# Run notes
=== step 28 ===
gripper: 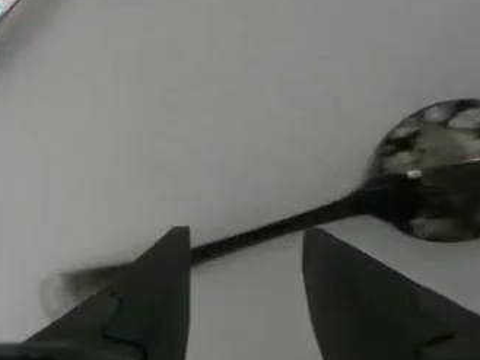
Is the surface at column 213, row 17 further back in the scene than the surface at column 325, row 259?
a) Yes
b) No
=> a) Yes
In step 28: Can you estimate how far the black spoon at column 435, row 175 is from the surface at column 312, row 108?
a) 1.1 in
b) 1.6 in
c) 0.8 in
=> b) 1.6 in
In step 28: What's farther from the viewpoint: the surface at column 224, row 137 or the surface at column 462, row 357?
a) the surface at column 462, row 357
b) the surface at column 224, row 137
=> b) the surface at column 224, row 137
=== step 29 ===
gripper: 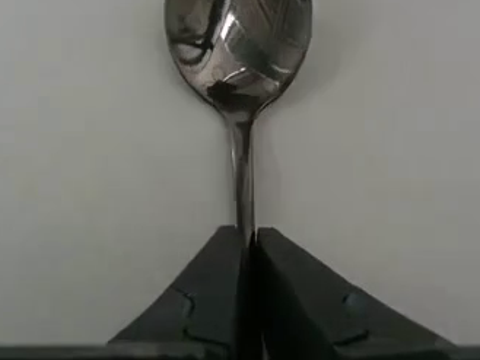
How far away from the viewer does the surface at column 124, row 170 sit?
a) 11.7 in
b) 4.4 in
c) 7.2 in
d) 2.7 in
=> b) 4.4 in
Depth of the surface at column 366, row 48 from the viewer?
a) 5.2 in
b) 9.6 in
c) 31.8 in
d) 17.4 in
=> a) 5.2 in
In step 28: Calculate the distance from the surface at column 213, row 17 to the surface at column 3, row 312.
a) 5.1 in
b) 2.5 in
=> a) 5.1 in
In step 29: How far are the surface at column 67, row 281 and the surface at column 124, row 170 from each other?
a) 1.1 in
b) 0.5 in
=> a) 1.1 in
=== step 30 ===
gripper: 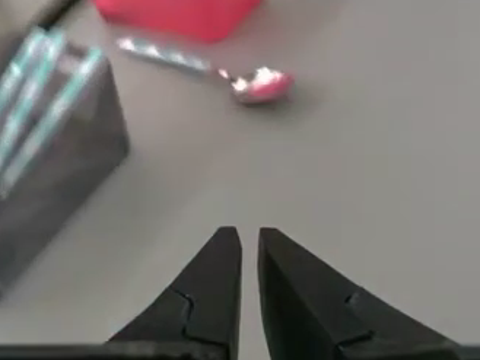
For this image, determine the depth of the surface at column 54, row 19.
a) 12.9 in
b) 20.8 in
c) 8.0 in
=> b) 20.8 in
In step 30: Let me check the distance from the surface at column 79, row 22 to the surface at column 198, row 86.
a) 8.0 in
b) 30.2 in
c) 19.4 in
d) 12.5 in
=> a) 8.0 in
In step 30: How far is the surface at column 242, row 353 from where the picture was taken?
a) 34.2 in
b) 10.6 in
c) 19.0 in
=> b) 10.6 in
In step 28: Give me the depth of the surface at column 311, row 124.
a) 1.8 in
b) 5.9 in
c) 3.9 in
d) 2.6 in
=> b) 5.9 in
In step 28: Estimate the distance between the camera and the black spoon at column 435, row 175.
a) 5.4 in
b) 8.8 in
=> a) 5.4 in
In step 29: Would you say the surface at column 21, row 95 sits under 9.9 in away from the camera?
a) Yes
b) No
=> a) Yes
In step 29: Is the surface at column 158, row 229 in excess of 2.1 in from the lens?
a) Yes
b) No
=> a) Yes
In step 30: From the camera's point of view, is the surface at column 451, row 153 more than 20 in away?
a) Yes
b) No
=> b) No
